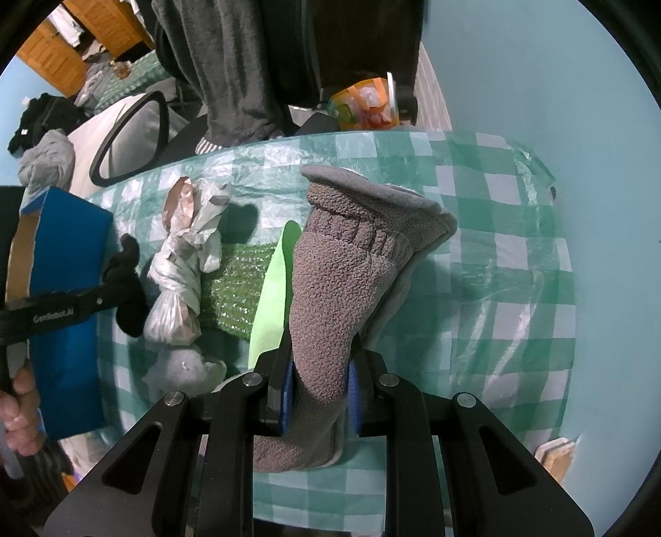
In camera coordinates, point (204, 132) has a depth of 539 millimeters.
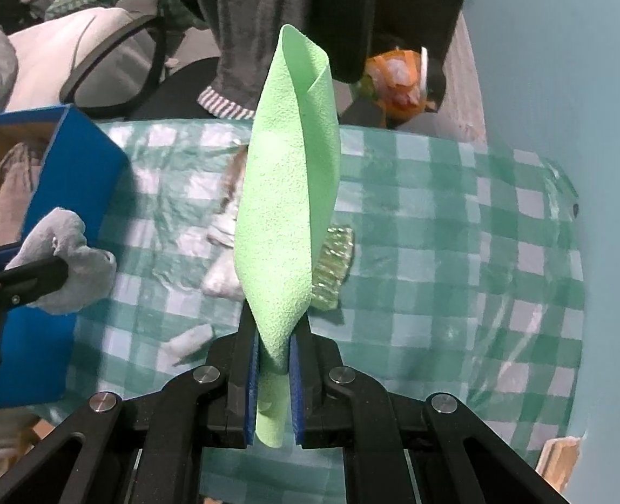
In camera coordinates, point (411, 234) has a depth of 305 millimeters.
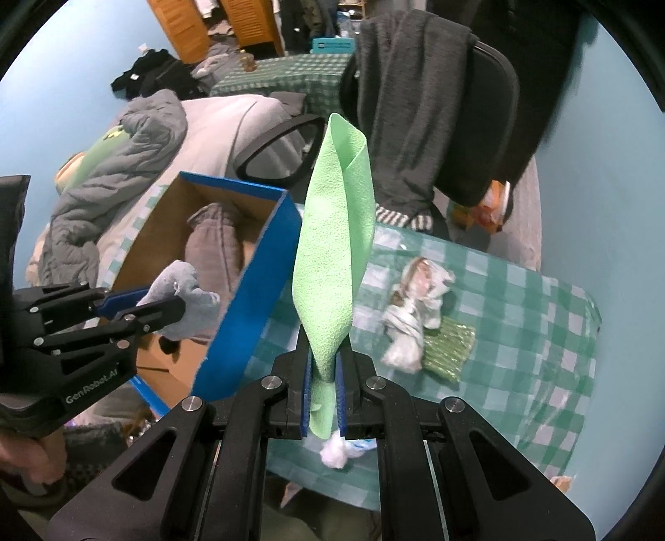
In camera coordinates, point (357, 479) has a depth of 251 millimeters.
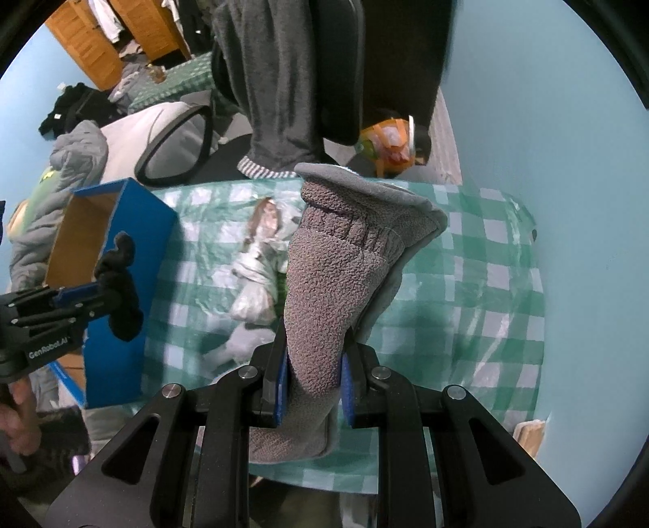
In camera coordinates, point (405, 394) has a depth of 65 millimeters.
